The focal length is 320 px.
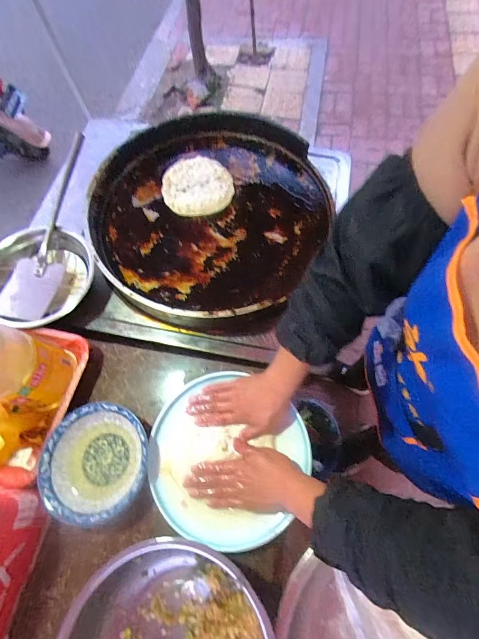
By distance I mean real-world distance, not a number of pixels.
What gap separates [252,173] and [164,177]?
0.712 feet

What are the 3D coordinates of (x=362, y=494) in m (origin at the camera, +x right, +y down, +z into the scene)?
(0.136, 0.193, 0.350)

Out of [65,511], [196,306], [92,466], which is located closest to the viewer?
[65,511]

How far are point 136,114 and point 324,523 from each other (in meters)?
2.756

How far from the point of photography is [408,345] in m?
0.302

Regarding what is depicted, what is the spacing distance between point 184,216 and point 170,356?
1.091ft

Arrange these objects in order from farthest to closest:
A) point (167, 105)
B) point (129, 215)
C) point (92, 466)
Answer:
point (167, 105)
point (129, 215)
point (92, 466)

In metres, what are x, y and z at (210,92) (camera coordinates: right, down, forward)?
(-0.218, -1.680, 2.354)

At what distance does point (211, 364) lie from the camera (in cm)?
59.9

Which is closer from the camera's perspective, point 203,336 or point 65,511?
point 65,511

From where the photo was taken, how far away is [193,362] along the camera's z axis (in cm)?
60.4

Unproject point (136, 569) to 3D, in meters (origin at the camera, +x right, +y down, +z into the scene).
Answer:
(-0.154, 0.375, 0.476)

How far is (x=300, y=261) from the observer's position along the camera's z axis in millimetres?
686

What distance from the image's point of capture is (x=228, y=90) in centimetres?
228.9

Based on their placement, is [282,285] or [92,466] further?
[282,285]

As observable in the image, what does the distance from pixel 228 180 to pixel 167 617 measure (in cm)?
83.5

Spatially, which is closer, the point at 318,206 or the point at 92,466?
the point at 92,466

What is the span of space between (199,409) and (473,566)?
399 millimetres

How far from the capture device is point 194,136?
831mm

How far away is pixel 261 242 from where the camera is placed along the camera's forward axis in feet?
2.349

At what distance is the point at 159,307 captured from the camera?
0.590 metres

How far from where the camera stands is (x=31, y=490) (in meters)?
0.495

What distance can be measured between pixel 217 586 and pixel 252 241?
0.618 m
